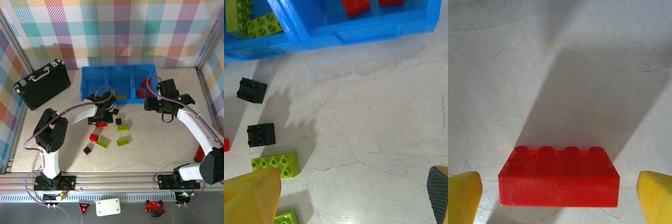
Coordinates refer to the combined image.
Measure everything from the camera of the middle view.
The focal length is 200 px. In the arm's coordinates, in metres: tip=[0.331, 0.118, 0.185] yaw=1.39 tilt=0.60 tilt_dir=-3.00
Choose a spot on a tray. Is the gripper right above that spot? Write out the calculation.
Tray: pixel (364, 31)
Where the gripper would land: (381, 143)
Gap right in the image ≈ -0.012 m
Gap up in the image ≈ 0.129 m
Image right, in the arm's axes = (cos(yaw), sin(yaw)) = (cos(1.39), sin(1.39)) = (0.180, 0.984)
Image up, in the arm's axes = (-sin(yaw), cos(yaw)) = (-0.984, 0.180)
Move = gap right × image right + gap up × image up = -0.012 × (0.180, 0.984) + 0.129 × (-0.984, 0.180) = (-0.129, 0.011) m
New position = tip + move = (0.331, 0.118) + (-0.129, 0.011) = (0.202, 0.129) m
Distance to move = √((-0.129)² + 0.011²) = 0.129 m
Lined up (within 0.02 m)? 0.129 ≥ 0.02, so no
